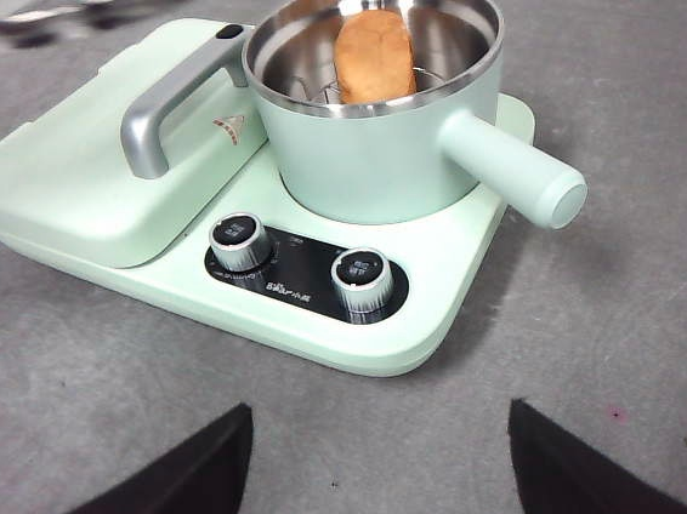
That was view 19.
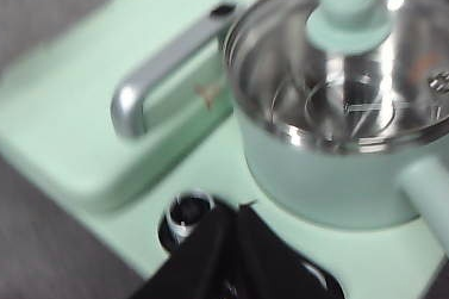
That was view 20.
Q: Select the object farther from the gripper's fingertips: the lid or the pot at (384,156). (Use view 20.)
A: lid
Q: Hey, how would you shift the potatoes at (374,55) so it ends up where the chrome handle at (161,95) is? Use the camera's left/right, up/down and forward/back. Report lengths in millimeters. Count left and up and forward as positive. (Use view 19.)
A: 133, -19, 16
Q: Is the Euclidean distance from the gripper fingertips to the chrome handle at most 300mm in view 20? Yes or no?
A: Yes.
